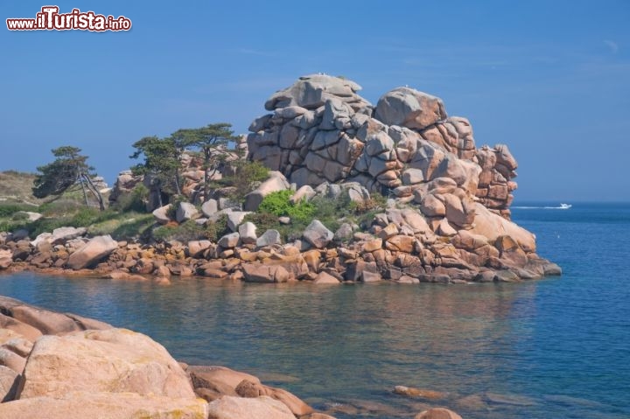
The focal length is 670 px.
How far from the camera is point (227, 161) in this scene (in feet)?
180

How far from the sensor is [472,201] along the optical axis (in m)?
45.9

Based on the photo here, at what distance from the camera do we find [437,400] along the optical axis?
59.2 feet

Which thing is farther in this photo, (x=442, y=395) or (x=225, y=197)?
(x=225, y=197)

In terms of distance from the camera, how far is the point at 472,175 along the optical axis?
162 feet

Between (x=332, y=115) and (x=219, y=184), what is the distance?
10.4 m

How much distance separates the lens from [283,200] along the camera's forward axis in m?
49.1

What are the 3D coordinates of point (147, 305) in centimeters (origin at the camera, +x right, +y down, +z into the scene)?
(-810, 465, 3231)

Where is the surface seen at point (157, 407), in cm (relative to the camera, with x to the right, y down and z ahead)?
(-241, 301, 1018)

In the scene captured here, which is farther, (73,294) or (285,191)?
(285,191)

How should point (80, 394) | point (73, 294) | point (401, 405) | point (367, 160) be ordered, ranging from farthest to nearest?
point (367, 160) > point (73, 294) > point (401, 405) > point (80, 394)

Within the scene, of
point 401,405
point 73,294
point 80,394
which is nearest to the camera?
point 80,394

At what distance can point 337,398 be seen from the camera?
18.1 metres

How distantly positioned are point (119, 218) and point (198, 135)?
949 cm

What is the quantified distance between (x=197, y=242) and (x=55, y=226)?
16679 mm

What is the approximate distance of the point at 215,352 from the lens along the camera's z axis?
2317cm

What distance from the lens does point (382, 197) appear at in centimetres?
4750

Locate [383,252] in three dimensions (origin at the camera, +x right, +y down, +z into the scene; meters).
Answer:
(4.28, 2.67, 41.66)

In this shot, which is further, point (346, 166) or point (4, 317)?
point (346, 166)

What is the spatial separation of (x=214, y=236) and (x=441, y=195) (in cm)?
1578

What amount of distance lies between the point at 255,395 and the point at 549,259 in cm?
4544

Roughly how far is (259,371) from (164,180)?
36.1m

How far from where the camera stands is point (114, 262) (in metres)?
46.0
